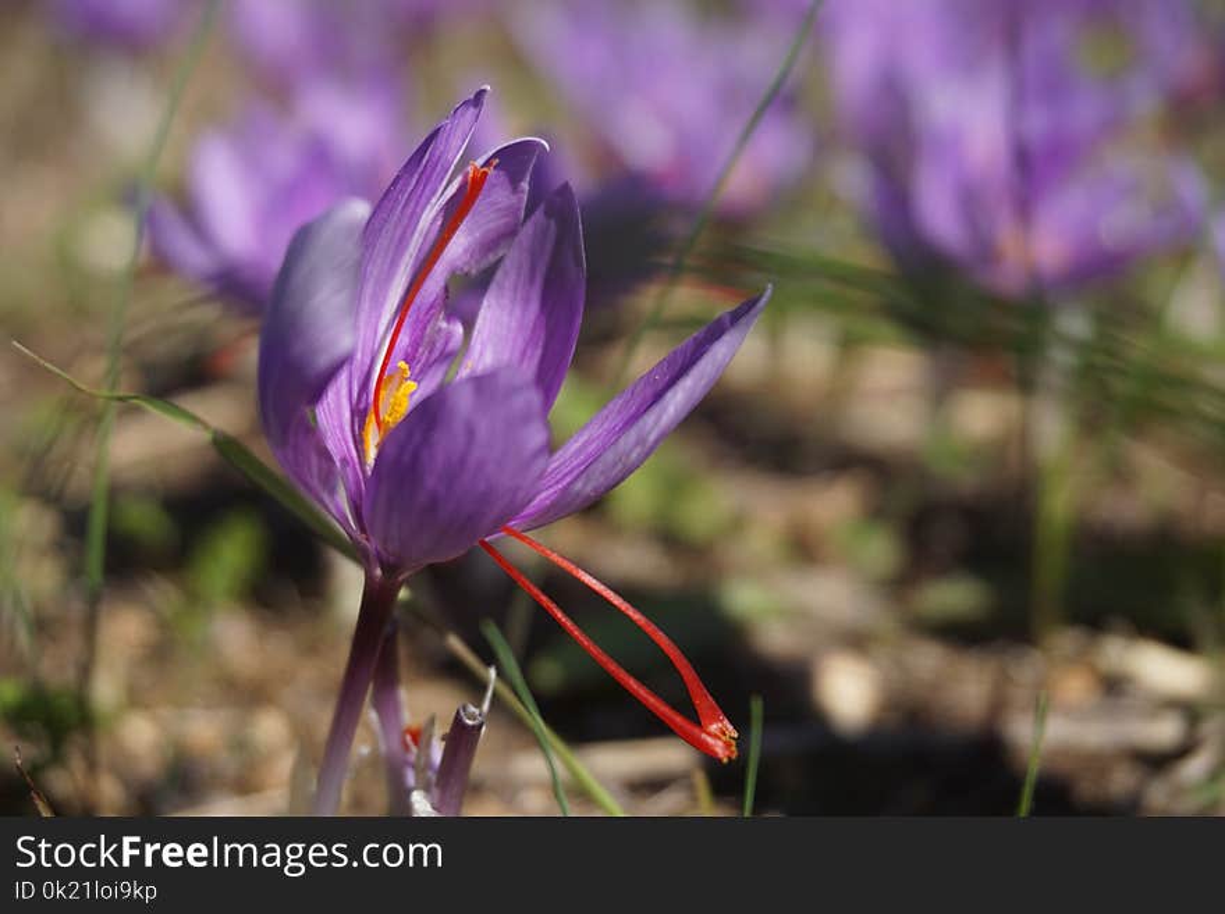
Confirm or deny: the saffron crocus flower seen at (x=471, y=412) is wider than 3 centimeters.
yes
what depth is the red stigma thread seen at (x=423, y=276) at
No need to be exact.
The red stigma thread seen at (x=423, y=276) sits about 21 centimeters away.
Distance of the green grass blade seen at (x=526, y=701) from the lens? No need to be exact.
Depth: 21 centimeters.
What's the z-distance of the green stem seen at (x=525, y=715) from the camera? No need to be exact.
Close to 21 centimeters.
